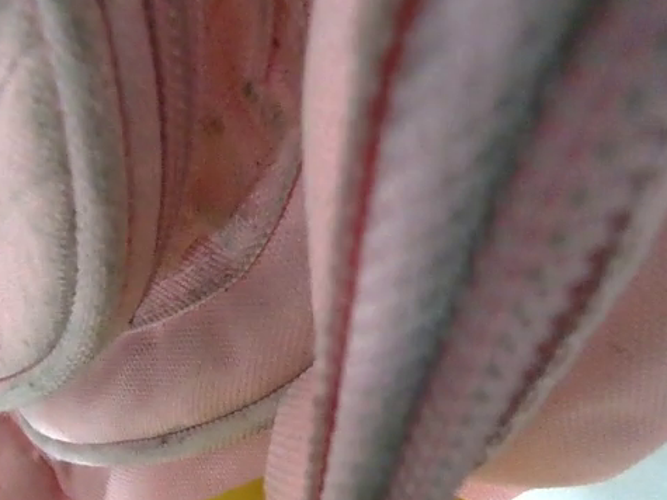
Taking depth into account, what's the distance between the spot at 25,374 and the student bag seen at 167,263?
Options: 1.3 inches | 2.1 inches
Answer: 1.3 inches
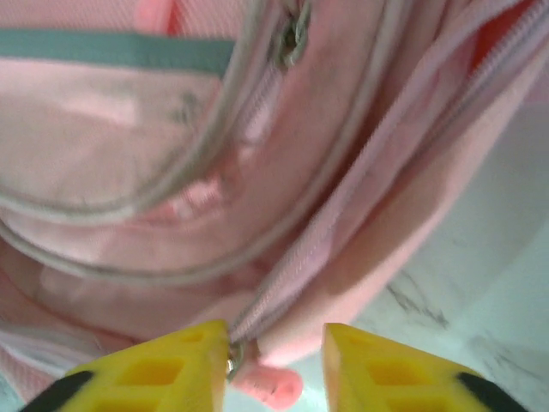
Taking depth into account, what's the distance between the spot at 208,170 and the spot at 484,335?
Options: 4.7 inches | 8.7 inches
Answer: 4.7 inches
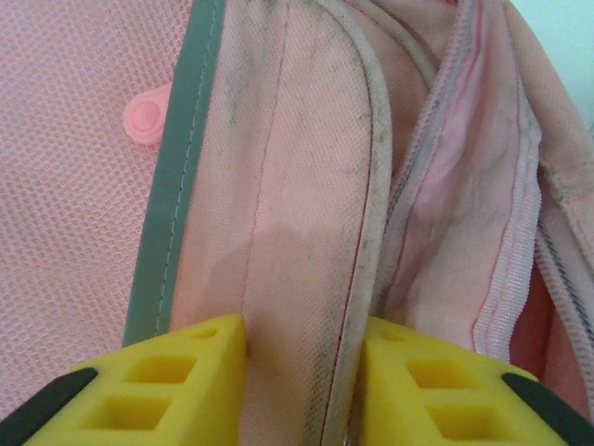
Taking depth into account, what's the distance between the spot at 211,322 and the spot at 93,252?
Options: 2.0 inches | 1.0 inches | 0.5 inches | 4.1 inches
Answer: 2.0 inches
